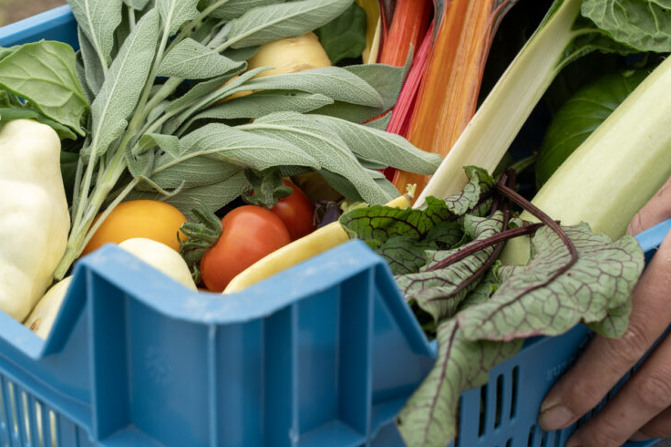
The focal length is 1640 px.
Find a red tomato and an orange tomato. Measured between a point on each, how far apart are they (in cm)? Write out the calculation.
Red tomato: pixel (241, 244), depth: about 96.8 cm
Orange tomato: pixel (140, 223), depth: about 97.4 cm
Difference in the image plane: about 6.2 cm
Depth difference = 97.4 - 96.8 = 0.6 cm
Straight-line distance = sqrt(difference in the image plane^2 + depth difference^2) = sqrt(6.2^2 + 0.6^2) = 6.2 cm
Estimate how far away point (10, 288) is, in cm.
90.0
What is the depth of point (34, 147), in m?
0.920
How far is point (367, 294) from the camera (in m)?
0.763
